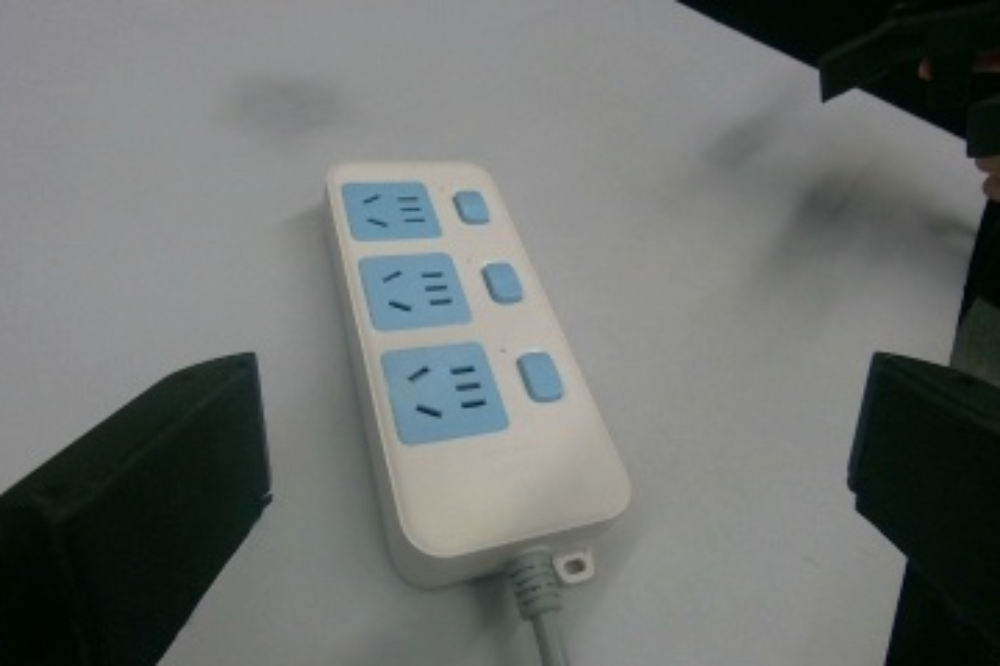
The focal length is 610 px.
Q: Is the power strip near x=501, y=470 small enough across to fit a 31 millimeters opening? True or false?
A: False.
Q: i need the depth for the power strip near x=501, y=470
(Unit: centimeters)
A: 17.4
